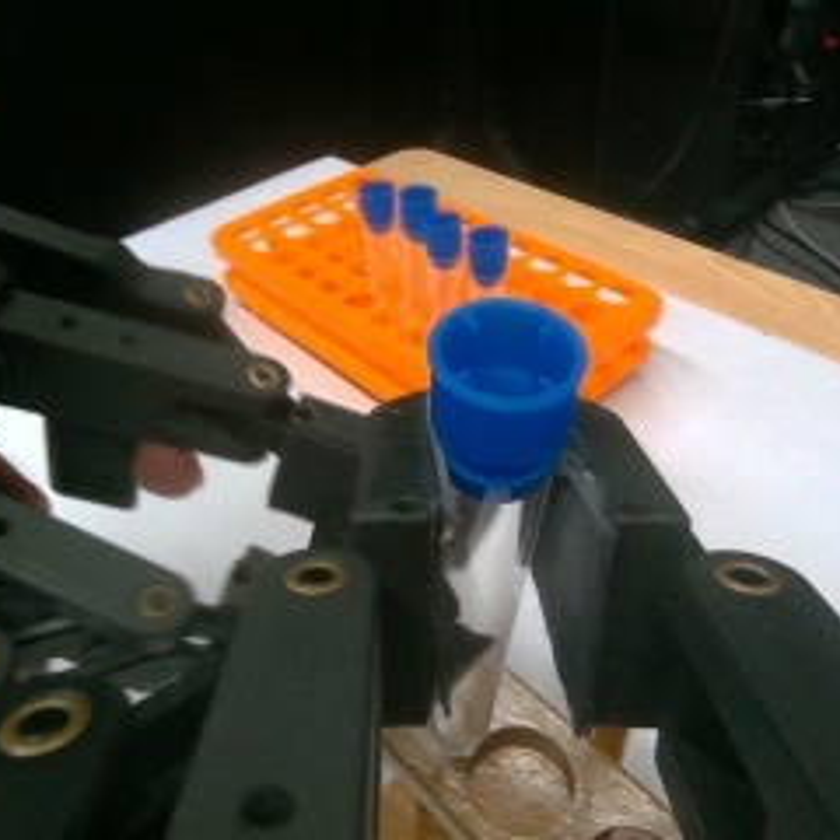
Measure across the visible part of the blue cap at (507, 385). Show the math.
Actual size ≈ 2.0 cm
Opposite edges: (507, 299), (507, 495)
Size in pixels = 495 - 299 = 196 px
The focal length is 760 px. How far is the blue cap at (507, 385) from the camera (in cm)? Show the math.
Depth = focal length * actual size / size in pixels = 760 * 2.0 / 196 = 7.8 cm
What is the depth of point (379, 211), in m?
0.326
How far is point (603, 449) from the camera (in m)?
0.083
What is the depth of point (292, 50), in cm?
128.3
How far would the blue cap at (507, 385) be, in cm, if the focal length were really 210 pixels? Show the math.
Depth = focal length * actual size / size in pixels = 210 * 2.0 / 196 = 2.1 cm
